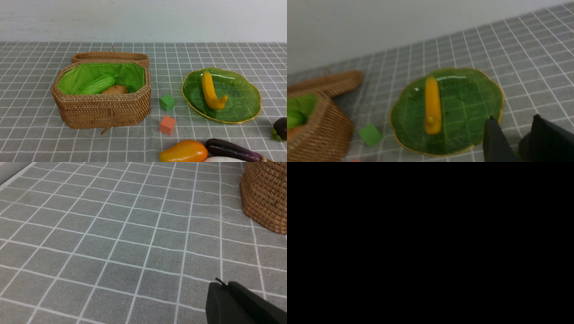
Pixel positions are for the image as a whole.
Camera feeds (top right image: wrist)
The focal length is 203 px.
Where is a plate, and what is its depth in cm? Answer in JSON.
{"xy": [466, 101], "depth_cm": 48.3}
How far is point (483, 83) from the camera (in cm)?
47.4
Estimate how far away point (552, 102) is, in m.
0.423
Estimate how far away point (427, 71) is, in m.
0.608
